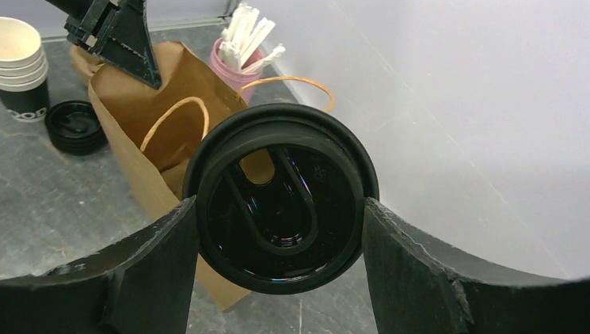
**Question:** From the camera, how far is the point at column 581, row 92?
A) 506 millimeters B) 1192 millimeters C) 329 millimeters D) 777 millimeters
**Answer:** A

**Question:** Give the depth of the point at column 306, row 8 relative to the camera.
A) 810 millimeters B) 1593 millimeters C) 3133 millimeters D) 6164 millimeters
**Answer:** A

**Question:** camera to the point at column 426, row 92 distance pls
A) 666 millimeters B) 471 millimeters
**Answer:** A

**Question:** Would the point at column 390, row 295 be more than 40 millimeters from the camera in this shot?
A) Yes B) No
**Answer:** A

**Question:** how far away is the point at column 421, row 18 from the point at column 20, row 183
A) 742 millimeters B) 1261 millimeters
**Answer:** A

**Question:** Under 1000 millimeters from the camera, the point at column 20, row 183?
A) Yes B) No
**Answer:** A

**Question:** What depth would a depth sensor at the camera report for the point at column 421, row 18?
A) 630 millimeters B) 372 millimeters C) 220 millimeters D) 130 millimeters
**Answer:** A

